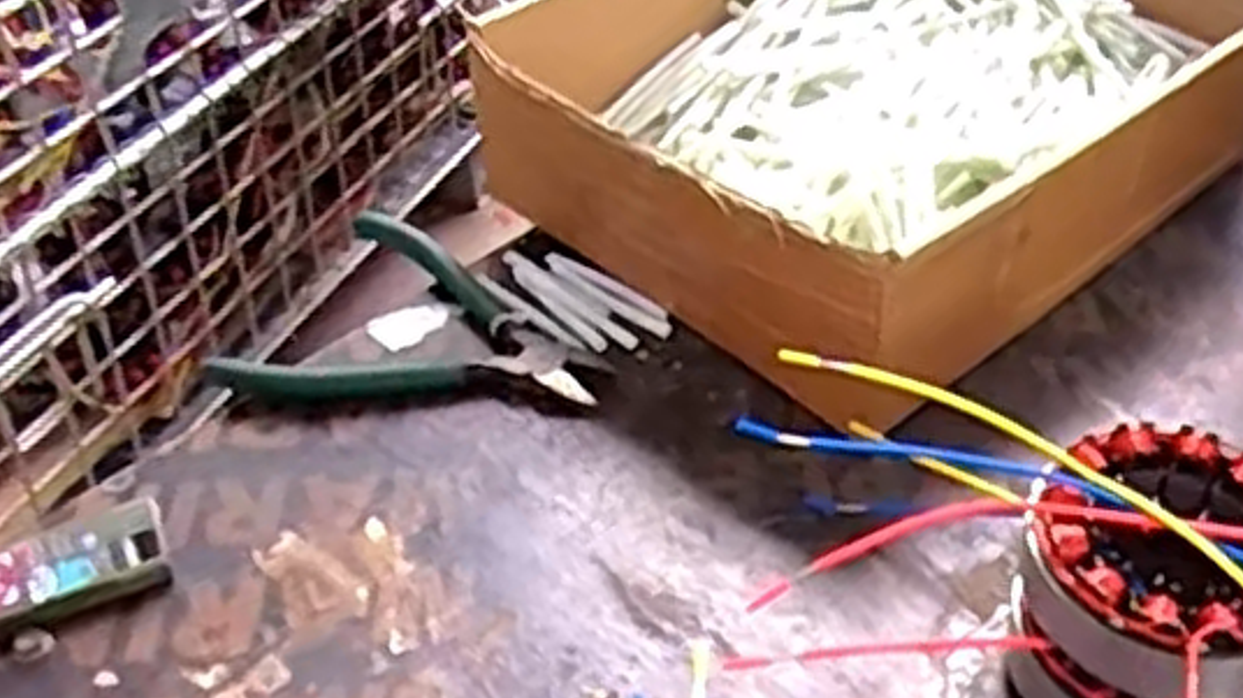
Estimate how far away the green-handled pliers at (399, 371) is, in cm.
57.5
